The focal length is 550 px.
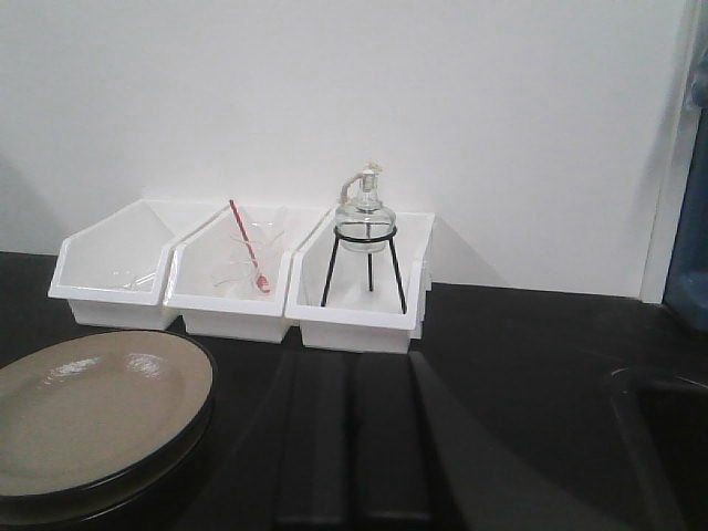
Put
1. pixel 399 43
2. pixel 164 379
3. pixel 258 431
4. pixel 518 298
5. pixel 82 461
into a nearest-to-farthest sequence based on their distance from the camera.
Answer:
pixel 258 431, pixel 82 461, pixel 164 379, pixel 399 43, pixel 518 298

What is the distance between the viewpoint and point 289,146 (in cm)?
81.2

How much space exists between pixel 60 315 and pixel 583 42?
0.778 meters

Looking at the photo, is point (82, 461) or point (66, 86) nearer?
point (82, 461)

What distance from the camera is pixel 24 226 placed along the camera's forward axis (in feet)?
3.186

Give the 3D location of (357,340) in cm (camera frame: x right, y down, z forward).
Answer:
(0.6, 11.0, 65.3)

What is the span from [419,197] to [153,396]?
45.3 centimetres

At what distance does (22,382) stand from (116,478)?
0.631ft

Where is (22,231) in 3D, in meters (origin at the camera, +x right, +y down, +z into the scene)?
(-0.582, -0.029, 0.976)

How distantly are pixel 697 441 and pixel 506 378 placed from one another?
0.183 metres

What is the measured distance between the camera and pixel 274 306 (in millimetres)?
649

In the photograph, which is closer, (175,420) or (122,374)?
(175,420)

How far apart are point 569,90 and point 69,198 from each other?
0.794 m

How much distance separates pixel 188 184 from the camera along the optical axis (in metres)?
0.873

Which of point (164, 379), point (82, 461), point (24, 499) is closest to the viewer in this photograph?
point (24, 499)

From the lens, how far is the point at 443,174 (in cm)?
77.7

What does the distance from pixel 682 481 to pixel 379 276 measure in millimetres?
439

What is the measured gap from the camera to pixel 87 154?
35.03 inches

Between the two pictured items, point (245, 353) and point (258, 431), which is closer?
point (258, 431)

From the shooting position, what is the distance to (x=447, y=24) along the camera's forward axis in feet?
2.309

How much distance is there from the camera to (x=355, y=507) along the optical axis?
73 millimetres

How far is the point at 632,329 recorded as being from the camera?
70.2cm

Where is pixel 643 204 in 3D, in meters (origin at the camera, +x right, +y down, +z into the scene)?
(0.385, -0.059, 0.734)
